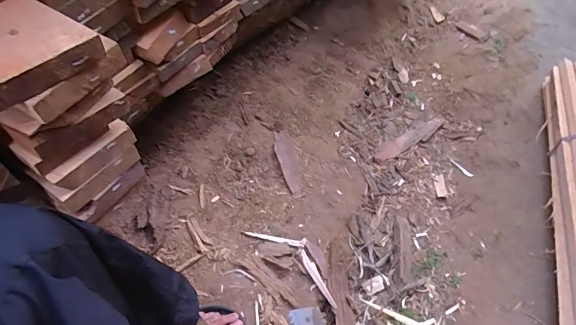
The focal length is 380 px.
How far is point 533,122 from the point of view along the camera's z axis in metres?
1.033

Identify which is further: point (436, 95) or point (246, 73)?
point (436, 95)

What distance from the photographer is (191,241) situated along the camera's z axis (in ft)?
2.598

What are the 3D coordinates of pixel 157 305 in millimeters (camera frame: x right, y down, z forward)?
(-162, 177, 467)

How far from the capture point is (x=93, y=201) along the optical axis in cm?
52.4

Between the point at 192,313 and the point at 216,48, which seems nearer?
the point at 192,313

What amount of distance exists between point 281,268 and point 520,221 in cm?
57.8

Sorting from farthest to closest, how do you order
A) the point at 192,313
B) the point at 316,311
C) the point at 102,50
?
the point at 192,313 > the point at 102,50 > the point at 316,311

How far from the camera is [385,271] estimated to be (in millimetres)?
875

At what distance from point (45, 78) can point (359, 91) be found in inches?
37.64

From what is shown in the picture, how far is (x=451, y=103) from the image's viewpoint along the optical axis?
1242 millimetres

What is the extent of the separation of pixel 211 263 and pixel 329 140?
47.8 cm

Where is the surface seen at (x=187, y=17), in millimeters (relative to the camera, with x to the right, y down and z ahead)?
(-192, -277, 723)

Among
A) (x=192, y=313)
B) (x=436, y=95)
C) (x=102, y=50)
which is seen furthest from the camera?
(x=436, y=95)

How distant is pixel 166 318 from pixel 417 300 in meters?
0.575

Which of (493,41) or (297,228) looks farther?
(493,41)

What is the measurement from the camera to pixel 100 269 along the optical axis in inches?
15.02

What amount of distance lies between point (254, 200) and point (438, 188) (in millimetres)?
503

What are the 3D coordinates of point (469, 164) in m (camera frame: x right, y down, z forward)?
(0.517, 0.004, 1.073)

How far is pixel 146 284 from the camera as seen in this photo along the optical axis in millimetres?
450

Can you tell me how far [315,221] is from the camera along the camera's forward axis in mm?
854

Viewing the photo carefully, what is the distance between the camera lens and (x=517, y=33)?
1.346 meters

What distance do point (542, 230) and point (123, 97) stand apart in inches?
35.28
